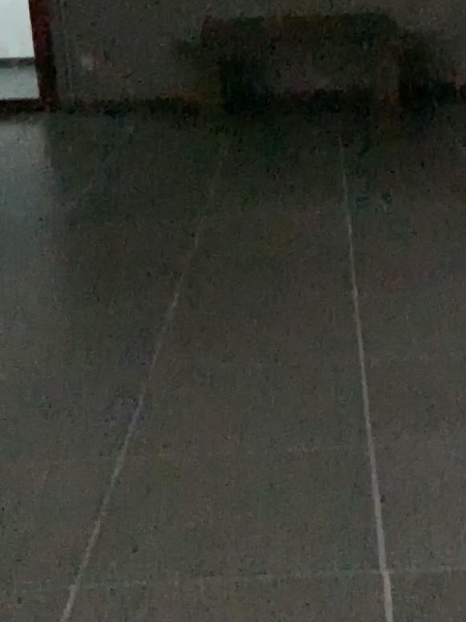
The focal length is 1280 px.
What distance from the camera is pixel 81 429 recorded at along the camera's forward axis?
3.71m

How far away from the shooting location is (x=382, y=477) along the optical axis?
326 cm

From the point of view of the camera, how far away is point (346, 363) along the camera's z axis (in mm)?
4042

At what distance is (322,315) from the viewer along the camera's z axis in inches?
177

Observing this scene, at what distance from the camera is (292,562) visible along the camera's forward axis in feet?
9.51

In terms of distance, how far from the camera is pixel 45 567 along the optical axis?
2962mm

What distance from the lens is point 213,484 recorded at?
331 centimetres
